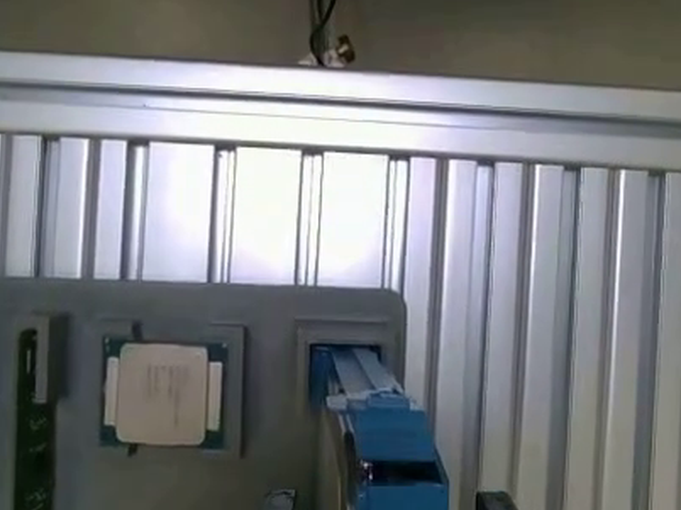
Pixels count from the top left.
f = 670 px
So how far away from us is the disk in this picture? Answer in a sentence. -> I can't spot any disk.
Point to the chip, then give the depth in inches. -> <163, 397>, 10.9 inches
